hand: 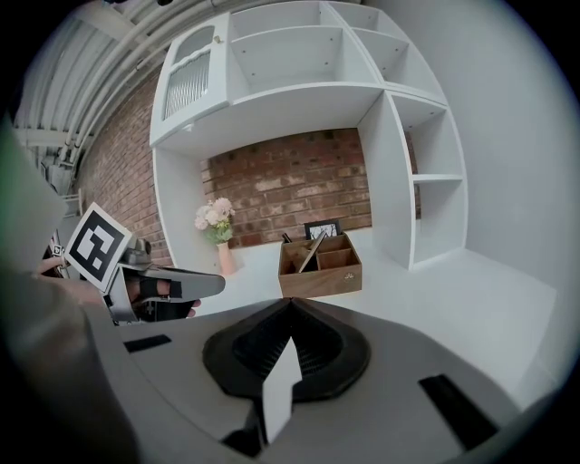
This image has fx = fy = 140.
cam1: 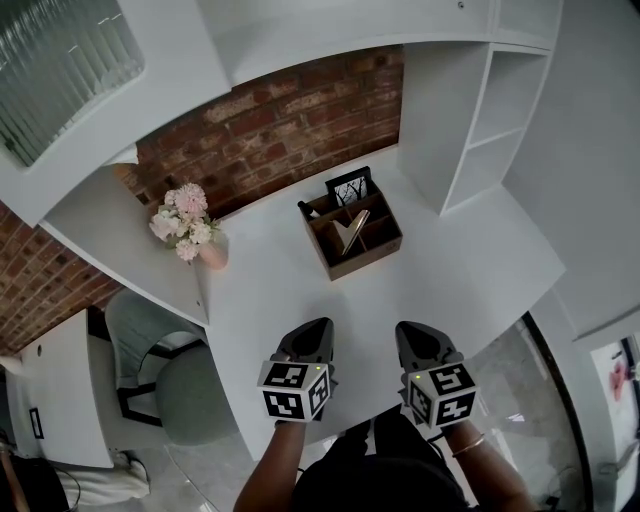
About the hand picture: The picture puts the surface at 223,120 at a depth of 30.6 centimeters.
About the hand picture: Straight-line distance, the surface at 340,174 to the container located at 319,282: 48.3 centimeters.
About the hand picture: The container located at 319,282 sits 30.4 centimeters from the camera.
